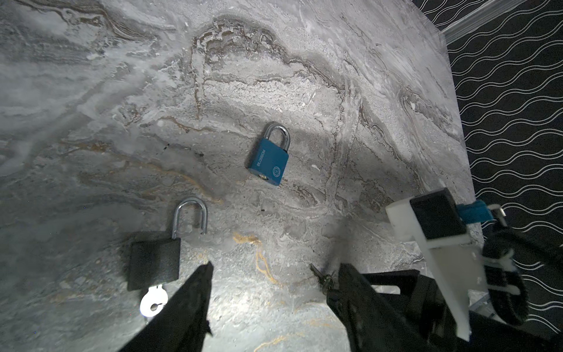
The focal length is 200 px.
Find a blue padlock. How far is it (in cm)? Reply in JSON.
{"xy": [270, 160], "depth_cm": 20.1}
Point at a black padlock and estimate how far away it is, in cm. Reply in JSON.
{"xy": [154, 263], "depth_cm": 13.9}
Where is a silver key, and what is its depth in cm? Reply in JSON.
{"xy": [152, 301], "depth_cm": 14.1}
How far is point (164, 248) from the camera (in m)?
0.14
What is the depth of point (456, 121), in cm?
55.9
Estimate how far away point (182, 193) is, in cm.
16.7
